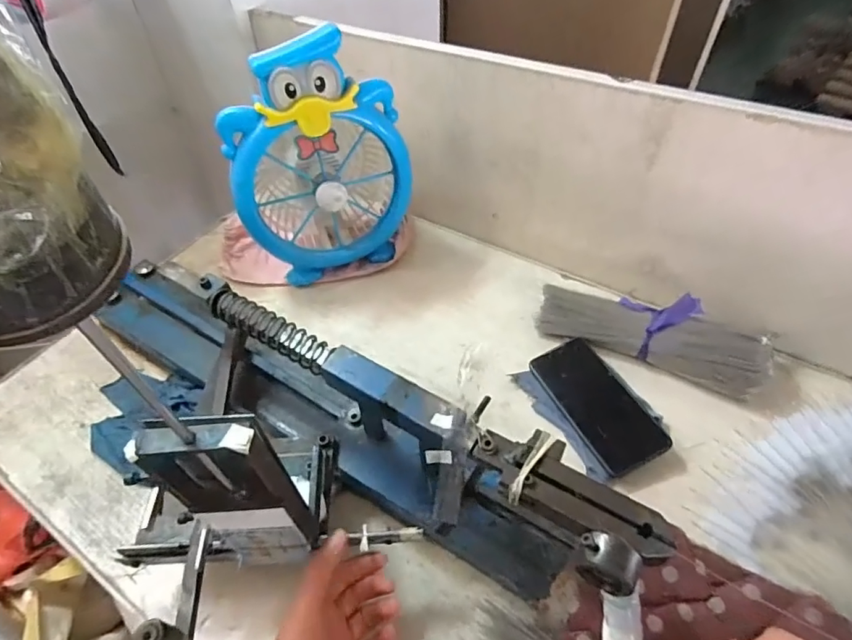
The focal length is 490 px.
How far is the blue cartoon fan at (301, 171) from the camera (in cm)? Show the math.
Opposite edges: (314, 27), (312, 284)
Real size parallel to the image plane ≈ 33.7 cm
Apparent size = sqrt((314 - 312)^2 + (284 - 27)^2) = 257 px
Depth = focal length * real size / apparent size = 490 * 33.7 / 257 = 64.3 cm
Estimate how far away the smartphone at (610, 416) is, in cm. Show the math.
Opposite edges: (557, 345), (647, 463)
Real size parallel to the image plane ≈ 16.4 cm
Apparent size = sqrt((647 - 557)^2 + (463 - 345)^2) = 148 px
Depth = focal length * real size / apparent size = 490 * 16.4 / 148 = 54.3 cm
